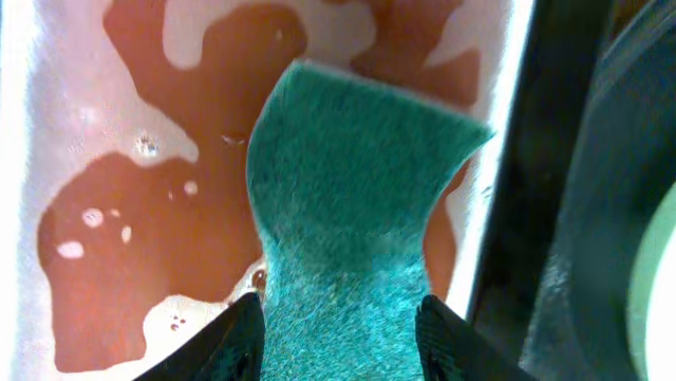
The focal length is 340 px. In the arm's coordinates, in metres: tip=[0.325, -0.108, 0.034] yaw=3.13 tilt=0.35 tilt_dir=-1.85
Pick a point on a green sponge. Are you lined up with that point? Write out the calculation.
Green sponge: pixel (360, 149)
Going straight down, the gripper lands at: (332, 284)
Error right in the image ≈ 0.008 m
Error up in the image ≈ 0.045 m
Image right, in the arm's axes = (cos(yaw), sin(yaw)) = (cos(3.13), sin(3.13)) = (-1.000, 0.012)
Image up, in the arm's axes = (-sin(yaw), cos(yaw)) = (-0.012, -1.000)
Move = error right · image right + error up · image up = 0.008 · (-1.000, 0.012) + 0.045 · (-0.012, -1.000) = (-0.009, -0.045) m
New position = tip + move = (0.325, -0.108) + (-0.009, -0.045) = (0.316, -0.153) m
Length of the move = √((-0.009)² + (-0.045)²) = 0.046 m
Lined up (within 0.02 m)? 0.046 ≥ 0.02, so no
